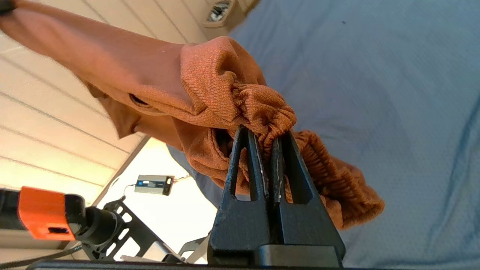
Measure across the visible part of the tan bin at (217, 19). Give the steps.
Physical span ~ 26.9 cm
Edge pixels: (203, 23), (243, 12)
Span in pixels = sqrt((243 - 203)**2 + (23 - 12)**2) = 41 px
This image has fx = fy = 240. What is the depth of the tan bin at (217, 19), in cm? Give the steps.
Distance = focal length * physical span / span in pixels = 240 * 26.9 / 41 = 157.5 cm
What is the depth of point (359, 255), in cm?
38.4
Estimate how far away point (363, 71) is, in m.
0.531
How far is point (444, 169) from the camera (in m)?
0.389
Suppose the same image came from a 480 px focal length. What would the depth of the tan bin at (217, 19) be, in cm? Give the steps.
Distance = focal length * physical span / span in pixels = 480 * 26.9 / 41 = 314.9 cm
